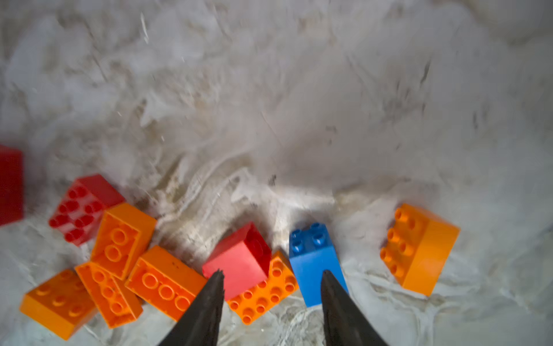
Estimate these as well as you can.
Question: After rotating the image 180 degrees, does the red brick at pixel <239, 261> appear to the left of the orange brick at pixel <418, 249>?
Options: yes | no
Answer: no

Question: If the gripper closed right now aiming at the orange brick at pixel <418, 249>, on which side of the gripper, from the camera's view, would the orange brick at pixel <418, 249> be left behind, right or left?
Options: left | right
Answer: right

